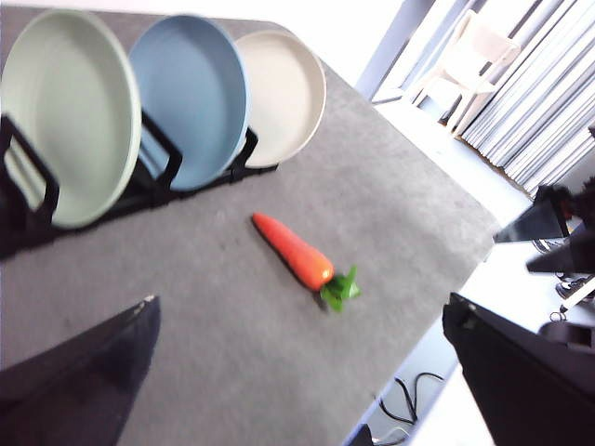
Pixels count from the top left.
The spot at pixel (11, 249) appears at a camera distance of 408 millimeters.
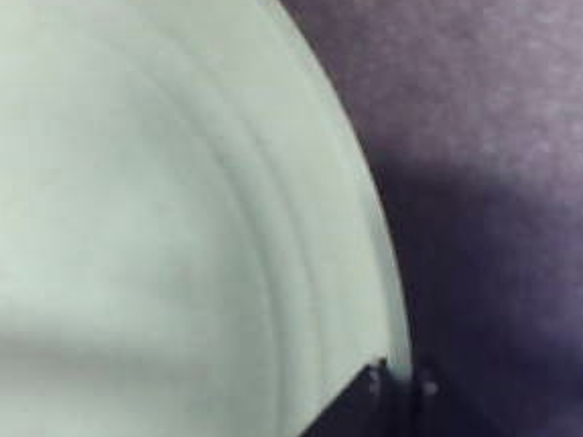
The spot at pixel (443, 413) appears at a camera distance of 109 millimeters.
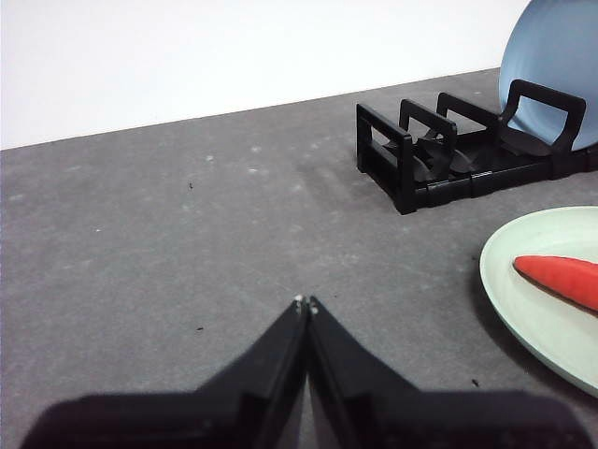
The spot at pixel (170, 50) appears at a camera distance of 692 millimeters.
